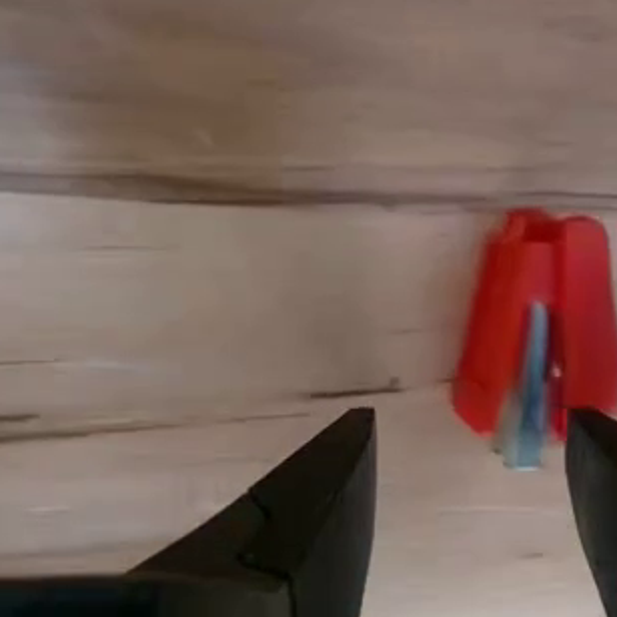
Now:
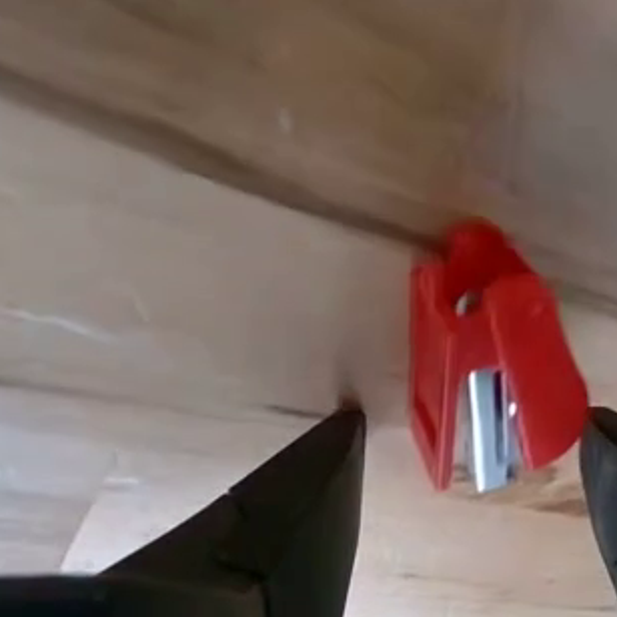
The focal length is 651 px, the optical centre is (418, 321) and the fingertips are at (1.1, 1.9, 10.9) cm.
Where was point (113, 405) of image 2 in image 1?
[170, 429]
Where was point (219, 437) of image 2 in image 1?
[281, 438]
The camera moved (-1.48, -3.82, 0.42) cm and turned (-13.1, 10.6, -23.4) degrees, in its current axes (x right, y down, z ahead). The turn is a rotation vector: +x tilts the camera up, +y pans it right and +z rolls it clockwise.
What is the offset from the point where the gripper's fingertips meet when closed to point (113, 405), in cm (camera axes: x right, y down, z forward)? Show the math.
Same point in image 1: (170, 429)
Lens distortion: small
Without the rotation = (170, 429) rotated by (13.1, -10.6, 23.4) degrees = (26, 141)
Disparity in y = 141 - 405 = -264 px
Pixels from centre = 141 - 321 = -180 px
Depth = (focal length * move down - pixels from centre * move ahead) / disparity = (651 * (-3.82) - (-180) * 0.42) / (-264) = (-2486.82 - (-75.6)) / (-264) = -2411.22 / (-264) = 9.1 cm
Right of the camera = (x - centre x) * depth / focal length = (113 - 418) * 9.1 / 651 = -4.3 cm
Down from the camera = (y - centre y) * depth / focal length = (405 - 321) * 9.1 / 651 = 1.2 cm
Offset = (right, down, depth) - fingertips = (-4.3, 1.2, 9.1) - (1.1, 1.9, 10.9) = (-5.4, -0.7, -1.8) cm
Between the fingers? no
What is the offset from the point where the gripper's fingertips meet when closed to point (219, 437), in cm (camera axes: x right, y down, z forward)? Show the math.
Same point in image 1: (281, 438)
Lens distortion: small
Without the rotation = (281, 438) rotated by (13.1, -10.6, 23.4) degrees = (145, 201)
Disparity in y = 201 - 437 = -236 px
Pixels from centre = 201 - 321 = -120 px
Depth = (focal length * move down - pixels from centre * move ahead) / disparity = (651 * (-3.82) - (-120) * 0.42) / (-236) = (-2486.82 - (-50.4)) / (-236) = -2436.42 / (-236) = 10.3 cm
Right of the camera = (x - centre x) * depth / focal length = (219 - 418) * 10.3 / 651 = -3.1 cm
Down from the camera = (y - centre y) * depth / focal length = (437 - 321) * 10.3 / 651 = 1.8 cm
Offset = (right, down, depth) - fingertips = (-3.1, 1.8, 10.3) - (1.1, 1.9, 10.9) = (-4.2, -0.1, -0.6) cm
Between the fingers? maybe
